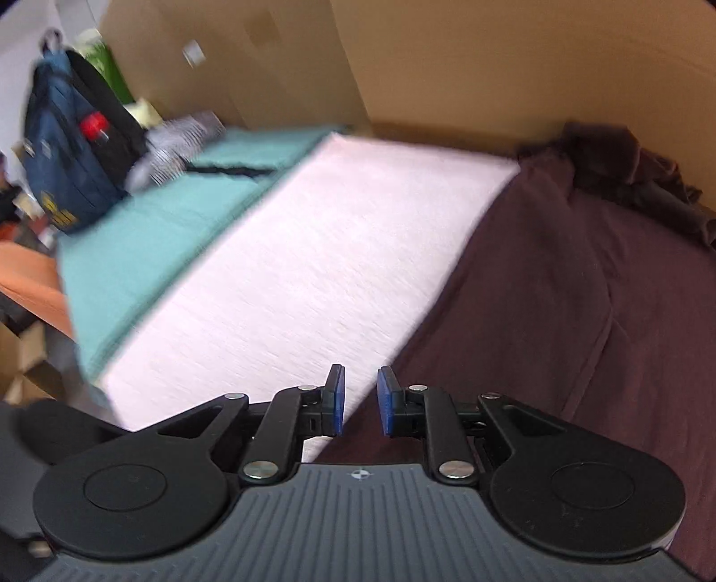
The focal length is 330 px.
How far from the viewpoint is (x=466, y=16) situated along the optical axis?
0.678 feet

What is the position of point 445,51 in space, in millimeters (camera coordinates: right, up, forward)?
(77, 225, 246)

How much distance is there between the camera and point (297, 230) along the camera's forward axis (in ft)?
1.076

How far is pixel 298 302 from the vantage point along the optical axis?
0.877 ft

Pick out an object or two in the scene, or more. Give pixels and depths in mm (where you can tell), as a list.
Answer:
- teal cloth (156, 223): 412 mm
- dark blue backpack (67, 143)
- dark maroon garment (559, 291): 193 mm
- white fleecy cover (313, 268): 287 mm

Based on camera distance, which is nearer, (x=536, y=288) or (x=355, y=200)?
(x=536, y=288)

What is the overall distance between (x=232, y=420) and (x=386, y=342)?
0.158 meters

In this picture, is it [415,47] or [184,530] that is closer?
[184,530]

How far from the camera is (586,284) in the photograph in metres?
0.193

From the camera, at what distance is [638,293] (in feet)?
0.582

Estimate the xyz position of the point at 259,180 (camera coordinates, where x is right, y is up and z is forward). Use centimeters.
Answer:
(-13.7, 14.7, 41.1)

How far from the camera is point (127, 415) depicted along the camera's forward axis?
229 mm

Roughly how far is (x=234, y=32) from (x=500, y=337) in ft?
1.848

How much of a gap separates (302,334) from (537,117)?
0.916 ft

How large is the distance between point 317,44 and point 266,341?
373mm

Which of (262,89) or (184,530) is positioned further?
(262,89)

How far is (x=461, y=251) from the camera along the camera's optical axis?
0.237 m

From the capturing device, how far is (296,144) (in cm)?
45.7
